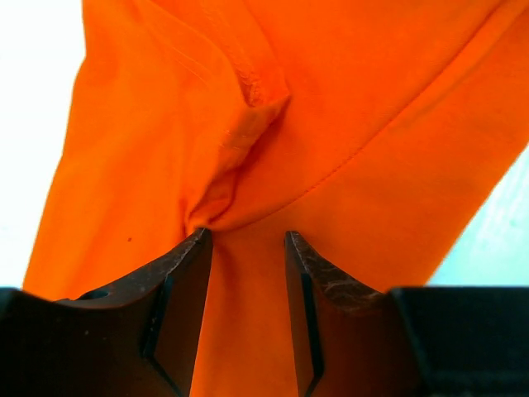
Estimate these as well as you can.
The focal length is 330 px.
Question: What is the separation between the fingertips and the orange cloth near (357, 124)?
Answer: I estimate 6.9 centimetres.

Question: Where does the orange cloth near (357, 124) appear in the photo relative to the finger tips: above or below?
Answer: The orange cloth near (357, 124) appears above the finger tips in the photo.

